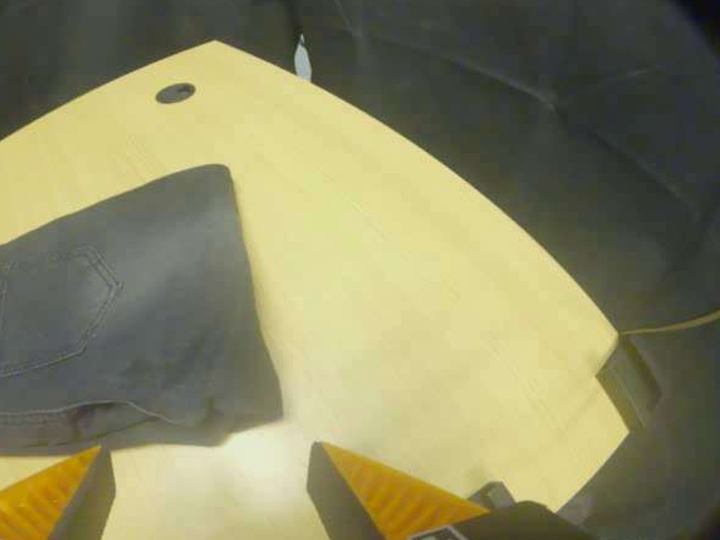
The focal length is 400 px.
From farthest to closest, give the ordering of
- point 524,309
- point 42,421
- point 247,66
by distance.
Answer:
point 247,66, point 524,309, point 42,421

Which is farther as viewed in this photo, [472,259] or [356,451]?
[472,259]

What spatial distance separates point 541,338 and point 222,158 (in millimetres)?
330

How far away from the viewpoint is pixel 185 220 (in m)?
0.258

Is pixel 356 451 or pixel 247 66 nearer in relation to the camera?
pixel 356 451

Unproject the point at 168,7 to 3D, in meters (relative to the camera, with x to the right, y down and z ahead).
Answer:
(-0.246, -0.493, 0.452)

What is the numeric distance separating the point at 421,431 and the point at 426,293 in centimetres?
10.8

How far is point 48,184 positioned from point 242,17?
1.607 ft

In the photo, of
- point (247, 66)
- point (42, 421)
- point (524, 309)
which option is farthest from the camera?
point (247, 66)

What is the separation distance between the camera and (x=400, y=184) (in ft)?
1.144

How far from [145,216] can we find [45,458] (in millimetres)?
222

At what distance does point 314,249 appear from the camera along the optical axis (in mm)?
297

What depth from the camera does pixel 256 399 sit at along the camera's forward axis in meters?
0.177

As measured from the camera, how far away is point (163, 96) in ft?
1.369

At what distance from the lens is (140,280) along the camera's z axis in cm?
22.9

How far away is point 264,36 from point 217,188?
21.11 inches

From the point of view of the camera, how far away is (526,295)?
0.300m

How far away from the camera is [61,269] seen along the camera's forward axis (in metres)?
0.231

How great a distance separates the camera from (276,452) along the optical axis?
211 mm

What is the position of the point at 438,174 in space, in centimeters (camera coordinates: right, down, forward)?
(8.0, -9.9, 36.3)

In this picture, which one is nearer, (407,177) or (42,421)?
(42,421)

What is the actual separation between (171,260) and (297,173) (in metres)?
0.157

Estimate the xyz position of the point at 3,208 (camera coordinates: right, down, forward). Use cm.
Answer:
(-37.2, -8.7, 28.9)
